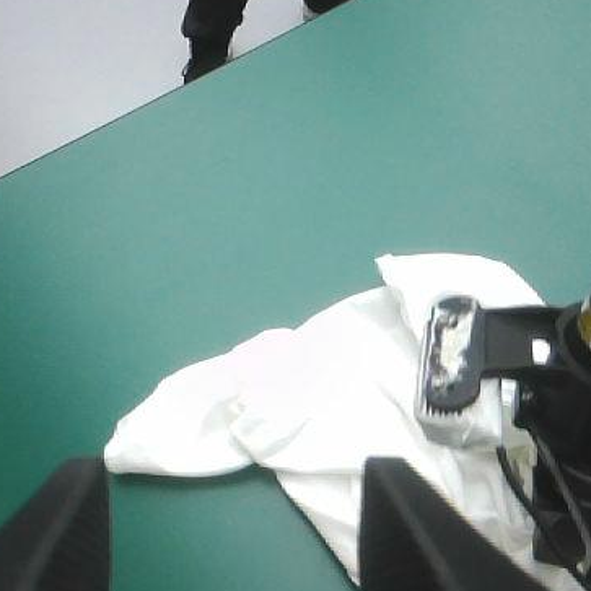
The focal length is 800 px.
how far forward must the claw go to be level with the T-shirt @ column 288, row 399
Answer:
0.380 m more.
left or right for the T-shirt @ column 288, row 399
Answer:
Right, as far as I can tell.
